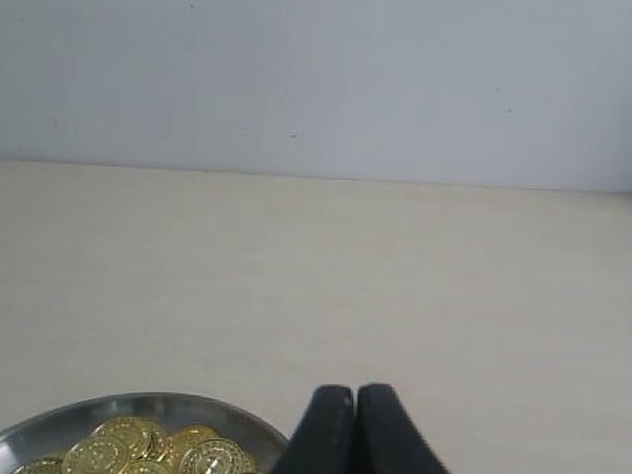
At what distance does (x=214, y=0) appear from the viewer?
64.3 cm

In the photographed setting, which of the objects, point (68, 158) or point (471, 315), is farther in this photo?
point (68, 158)

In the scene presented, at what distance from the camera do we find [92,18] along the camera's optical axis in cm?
67.4

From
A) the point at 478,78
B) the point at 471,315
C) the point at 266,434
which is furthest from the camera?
the point at 478,78

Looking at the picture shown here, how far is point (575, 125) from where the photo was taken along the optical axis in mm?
630

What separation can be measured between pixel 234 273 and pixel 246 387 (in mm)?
139

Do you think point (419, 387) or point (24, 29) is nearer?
point (419, 387)

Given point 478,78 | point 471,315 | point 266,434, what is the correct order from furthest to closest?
point 478,78 → point 471,315 → point 266,434

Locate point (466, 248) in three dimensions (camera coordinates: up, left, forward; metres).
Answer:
(-0.010, -0.130, 0.586)

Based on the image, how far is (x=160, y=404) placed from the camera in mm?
413

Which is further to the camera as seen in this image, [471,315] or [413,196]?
[413,196]

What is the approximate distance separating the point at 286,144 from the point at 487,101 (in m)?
0.21

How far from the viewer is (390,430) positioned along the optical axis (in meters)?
0.10

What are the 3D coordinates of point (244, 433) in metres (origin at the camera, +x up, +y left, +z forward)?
(-0.111, 0.040, 0.390)

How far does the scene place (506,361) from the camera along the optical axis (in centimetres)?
45.2

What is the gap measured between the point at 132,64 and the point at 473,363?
17.83 inches

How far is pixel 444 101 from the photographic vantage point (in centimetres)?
64.6

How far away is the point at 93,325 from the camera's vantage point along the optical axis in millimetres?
505

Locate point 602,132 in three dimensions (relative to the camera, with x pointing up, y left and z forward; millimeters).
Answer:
(97, -266, 628)

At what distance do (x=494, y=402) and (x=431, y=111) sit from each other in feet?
1.07

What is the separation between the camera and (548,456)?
37.8 cm

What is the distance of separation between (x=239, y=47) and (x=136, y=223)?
0.19 meters

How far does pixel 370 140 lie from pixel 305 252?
161 mm
